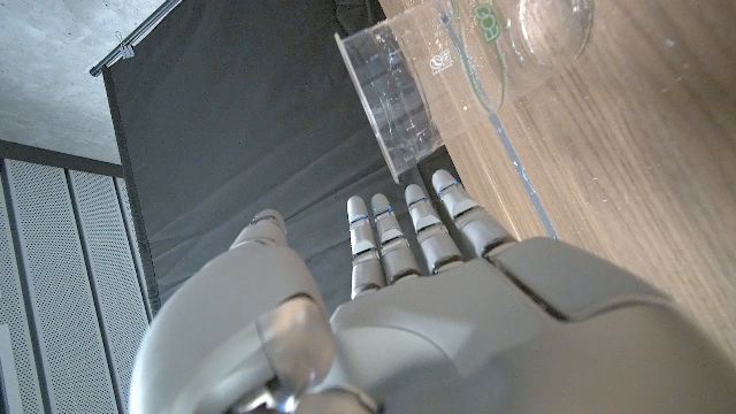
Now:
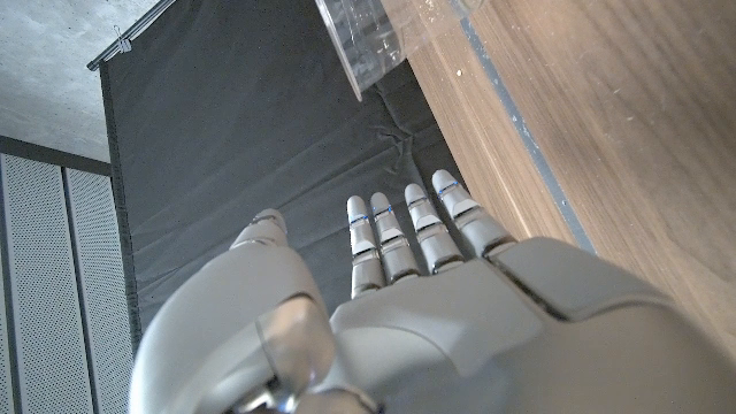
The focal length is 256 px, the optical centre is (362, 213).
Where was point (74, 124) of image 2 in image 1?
[75, 126]
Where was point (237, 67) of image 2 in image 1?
[245, 76]
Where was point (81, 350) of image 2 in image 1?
[99, 346]
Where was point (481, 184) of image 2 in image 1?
[484, 199]
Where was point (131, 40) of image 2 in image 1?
[134, 46]
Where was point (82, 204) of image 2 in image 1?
[88, 205]
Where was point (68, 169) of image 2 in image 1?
[71, 170]
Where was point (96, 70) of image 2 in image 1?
[98, 76]
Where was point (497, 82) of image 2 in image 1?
[503, 128]
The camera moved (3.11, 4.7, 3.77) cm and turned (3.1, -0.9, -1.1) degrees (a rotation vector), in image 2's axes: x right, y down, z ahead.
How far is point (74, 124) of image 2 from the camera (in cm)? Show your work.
Match in image 1: (75, 126)
Lens distortion: small, but non-square pixels can throw off triangulation
Depth by eye ≈ 118.0 cm
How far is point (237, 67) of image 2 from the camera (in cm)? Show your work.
Match in image 1: (245, 76)
Lens distortion: small, but non-square pixels can throw off triangulation
Depth by eye ≈ 69.0 cm
